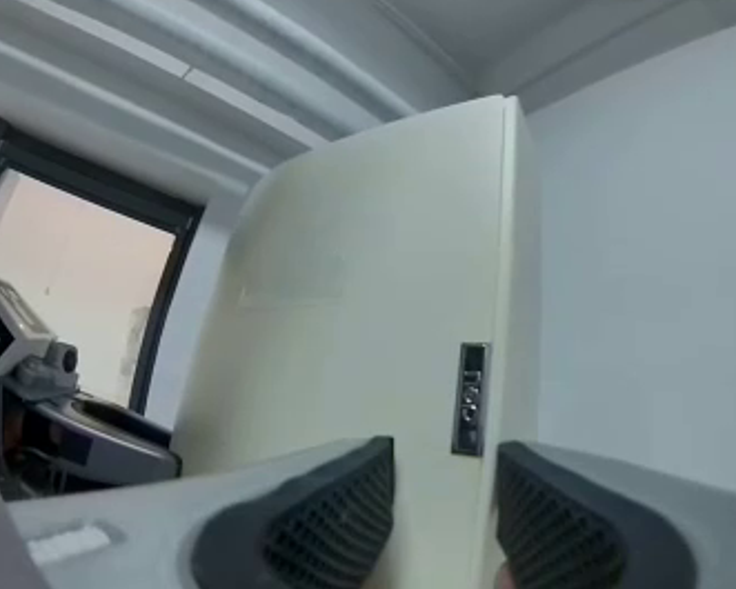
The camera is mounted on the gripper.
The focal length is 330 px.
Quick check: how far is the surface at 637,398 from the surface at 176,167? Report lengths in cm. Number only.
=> 169.3
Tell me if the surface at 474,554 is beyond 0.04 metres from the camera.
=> Yes
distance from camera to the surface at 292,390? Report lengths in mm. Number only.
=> 150
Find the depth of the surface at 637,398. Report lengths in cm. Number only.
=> 75.7
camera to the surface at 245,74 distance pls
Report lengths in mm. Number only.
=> 942
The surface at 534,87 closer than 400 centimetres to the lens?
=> Yes
